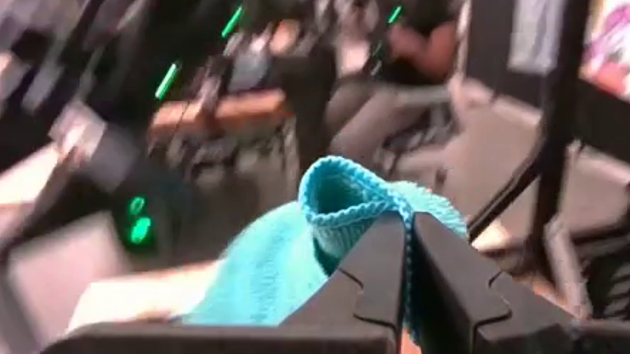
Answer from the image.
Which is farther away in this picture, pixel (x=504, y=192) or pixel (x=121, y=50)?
Pixel (x=504, y=192), by depth.
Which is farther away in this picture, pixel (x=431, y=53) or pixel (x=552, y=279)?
Pixel (x=431, y=53), by depth.
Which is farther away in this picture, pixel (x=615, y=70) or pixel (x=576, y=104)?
Pixel (x=615, y=70), by depth.
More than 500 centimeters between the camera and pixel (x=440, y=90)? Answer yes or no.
No.
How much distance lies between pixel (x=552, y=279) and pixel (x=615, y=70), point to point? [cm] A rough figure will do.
That's roughly 238 centimeters.
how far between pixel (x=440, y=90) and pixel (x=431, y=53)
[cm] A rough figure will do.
roughly 18 centimeters
